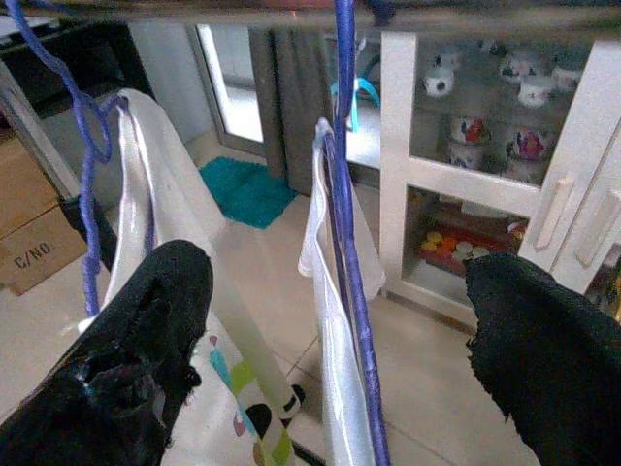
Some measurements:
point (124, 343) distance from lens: 64 mm
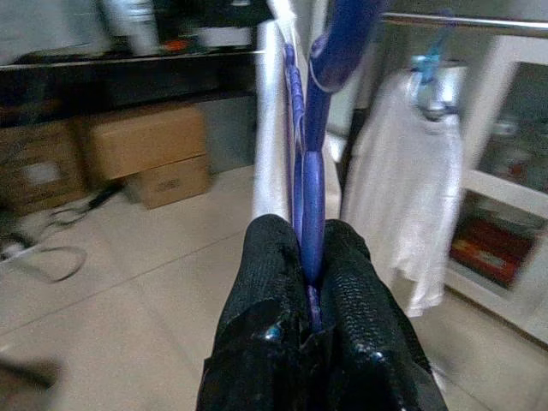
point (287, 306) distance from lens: 61 mm
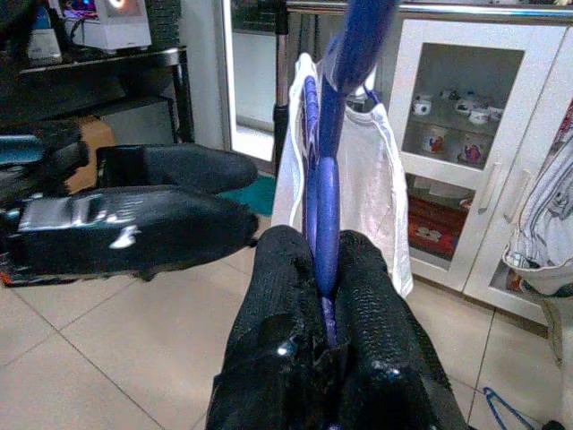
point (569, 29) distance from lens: 799 mm
